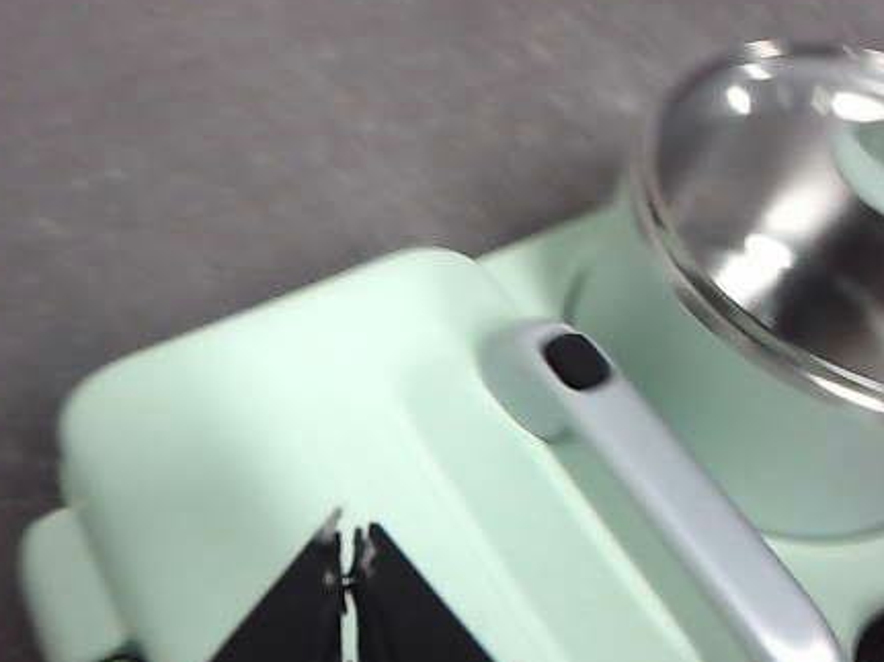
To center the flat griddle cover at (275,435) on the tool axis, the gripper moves 2 cm to the left and 7 cm down.
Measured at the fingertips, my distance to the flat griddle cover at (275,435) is 18 cm.
